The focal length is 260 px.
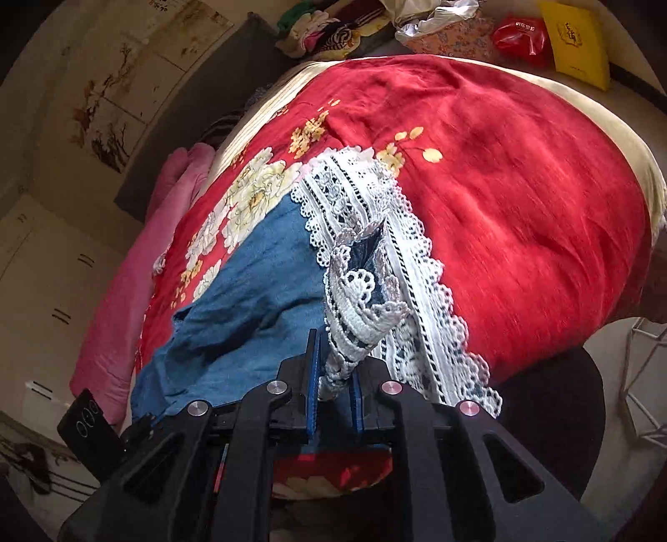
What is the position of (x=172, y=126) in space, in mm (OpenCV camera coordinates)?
(-1359, -1262, 1604)

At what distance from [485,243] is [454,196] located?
41 millimetres

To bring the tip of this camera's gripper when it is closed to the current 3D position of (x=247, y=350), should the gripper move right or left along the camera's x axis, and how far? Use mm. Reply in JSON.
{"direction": "left", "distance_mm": 66}

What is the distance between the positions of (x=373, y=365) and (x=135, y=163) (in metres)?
2.696

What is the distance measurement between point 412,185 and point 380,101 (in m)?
0.154

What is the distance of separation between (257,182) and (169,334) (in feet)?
1.112

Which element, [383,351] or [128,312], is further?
[128,312]

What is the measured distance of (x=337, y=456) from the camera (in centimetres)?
15.2

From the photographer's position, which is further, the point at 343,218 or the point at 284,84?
the point at 284,84

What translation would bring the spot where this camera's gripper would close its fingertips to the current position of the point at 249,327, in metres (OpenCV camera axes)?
(-0.064, 0.004, 0.059)

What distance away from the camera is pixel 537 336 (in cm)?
8.8

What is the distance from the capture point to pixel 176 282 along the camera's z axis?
18.72 inches

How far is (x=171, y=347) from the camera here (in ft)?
0.773

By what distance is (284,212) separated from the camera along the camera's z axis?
8.36 inches

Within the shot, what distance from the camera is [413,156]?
0.589ft

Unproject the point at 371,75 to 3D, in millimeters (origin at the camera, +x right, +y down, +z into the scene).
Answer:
(58, -288, 284)

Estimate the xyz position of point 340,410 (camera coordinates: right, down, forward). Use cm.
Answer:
(0.5, 7.8, 13.2)

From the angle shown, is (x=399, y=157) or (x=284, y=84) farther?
(x=284, y=84)

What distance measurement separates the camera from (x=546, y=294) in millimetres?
91

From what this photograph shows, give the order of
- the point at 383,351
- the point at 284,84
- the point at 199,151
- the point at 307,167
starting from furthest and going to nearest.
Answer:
1. the point at 199,151
2. the point at 284,84
3. the point at 307,167
4. the point at 383,351

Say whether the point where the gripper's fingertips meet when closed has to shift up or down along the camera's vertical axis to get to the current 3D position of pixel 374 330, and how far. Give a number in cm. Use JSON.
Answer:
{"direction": "up", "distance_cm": 1.9}

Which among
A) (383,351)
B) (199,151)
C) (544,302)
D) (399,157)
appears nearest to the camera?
(544,302)

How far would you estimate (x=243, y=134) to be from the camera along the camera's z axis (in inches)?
36.97

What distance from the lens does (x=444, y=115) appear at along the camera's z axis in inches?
6.90

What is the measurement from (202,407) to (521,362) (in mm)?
132

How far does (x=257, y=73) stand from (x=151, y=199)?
123.4 centimetres

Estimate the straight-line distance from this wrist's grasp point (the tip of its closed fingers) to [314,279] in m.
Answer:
0.057
